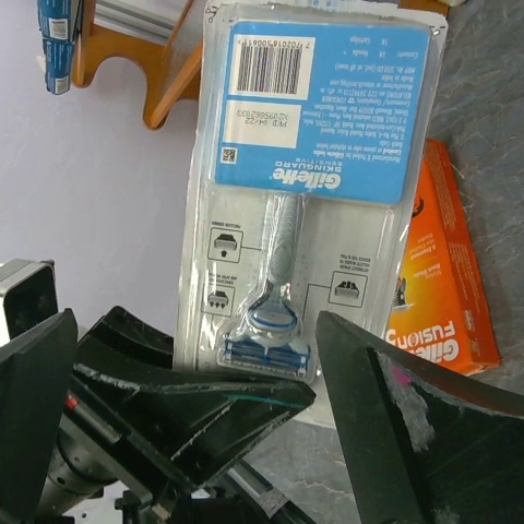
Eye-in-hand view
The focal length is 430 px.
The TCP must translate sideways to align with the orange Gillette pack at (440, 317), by 16.2 centimetres right.
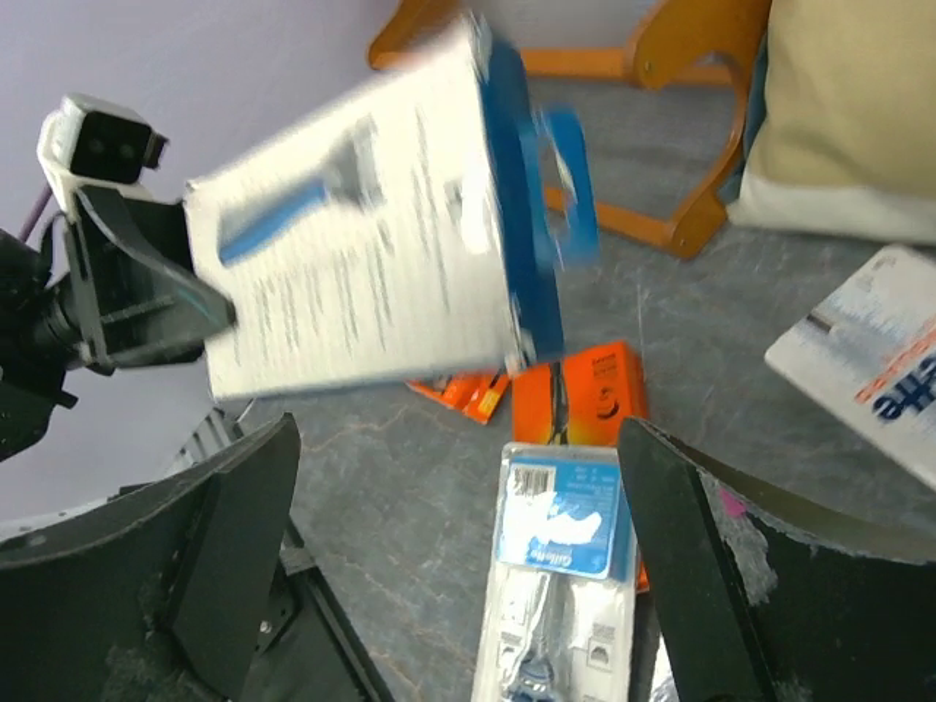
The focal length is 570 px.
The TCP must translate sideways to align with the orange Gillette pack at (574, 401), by 8.6 centimetres right.
